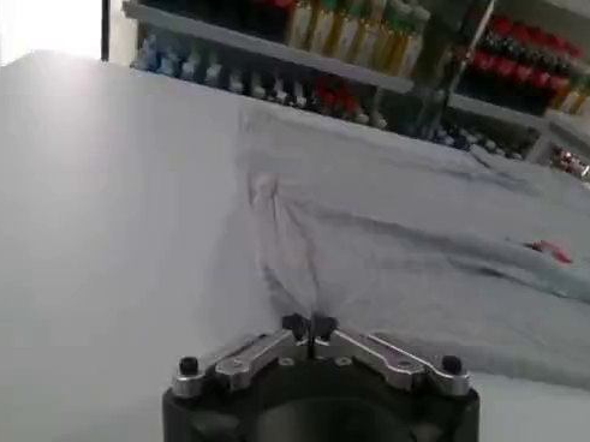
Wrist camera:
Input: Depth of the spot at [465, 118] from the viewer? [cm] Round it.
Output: 157 cm
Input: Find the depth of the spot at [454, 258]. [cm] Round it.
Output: 33 cm
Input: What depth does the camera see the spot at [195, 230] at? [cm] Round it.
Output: 27 cm
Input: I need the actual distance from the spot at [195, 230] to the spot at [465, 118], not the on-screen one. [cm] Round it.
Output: 154 cm
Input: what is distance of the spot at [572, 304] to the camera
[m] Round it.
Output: 0.33 m
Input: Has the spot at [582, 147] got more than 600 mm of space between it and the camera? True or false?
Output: true
